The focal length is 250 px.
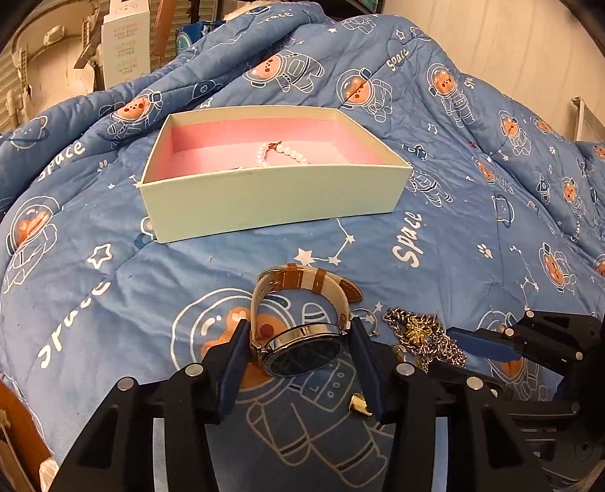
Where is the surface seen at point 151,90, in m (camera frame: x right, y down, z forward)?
(-0.202, -0.214, 0.232)

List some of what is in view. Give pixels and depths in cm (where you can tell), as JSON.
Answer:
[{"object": "wristwatch", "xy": [302, 343], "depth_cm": 9.6}, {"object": "pearl bracelet", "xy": [280, 154]}]

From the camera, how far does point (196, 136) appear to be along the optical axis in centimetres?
23.6

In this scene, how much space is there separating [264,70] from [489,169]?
1.504 ft

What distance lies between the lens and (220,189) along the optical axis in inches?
5.47

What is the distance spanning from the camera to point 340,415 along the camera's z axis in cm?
9.4

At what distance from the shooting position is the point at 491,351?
11.2cm

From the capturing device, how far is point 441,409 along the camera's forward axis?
0.058m

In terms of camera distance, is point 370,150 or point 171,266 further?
point 370,150

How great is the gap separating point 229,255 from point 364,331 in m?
0.096

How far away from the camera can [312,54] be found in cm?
27.8

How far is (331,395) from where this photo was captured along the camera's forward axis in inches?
3.99

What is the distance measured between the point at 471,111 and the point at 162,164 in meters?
0.530

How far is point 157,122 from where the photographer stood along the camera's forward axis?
26.3cm

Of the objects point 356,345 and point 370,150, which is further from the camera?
point 370,150

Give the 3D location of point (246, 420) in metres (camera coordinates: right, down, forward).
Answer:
(-0.025, 0.077, 0.086)

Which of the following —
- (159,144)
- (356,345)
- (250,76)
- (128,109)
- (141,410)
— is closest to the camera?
(141,410)

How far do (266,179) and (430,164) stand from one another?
291mm
